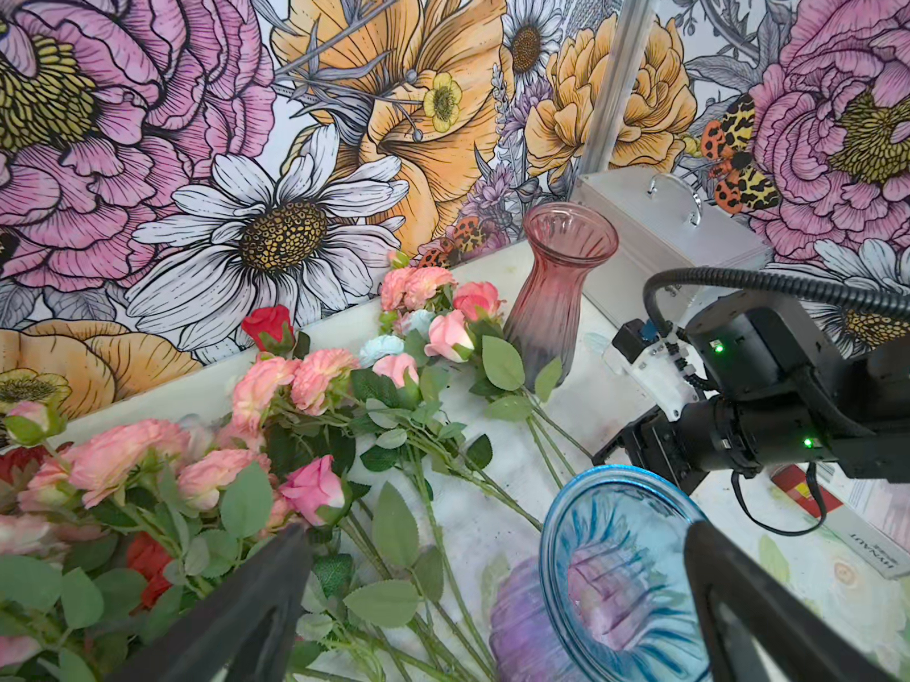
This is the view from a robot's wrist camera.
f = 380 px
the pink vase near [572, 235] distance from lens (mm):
399
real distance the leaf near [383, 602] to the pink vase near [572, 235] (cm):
35
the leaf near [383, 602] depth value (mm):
302
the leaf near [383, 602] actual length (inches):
2
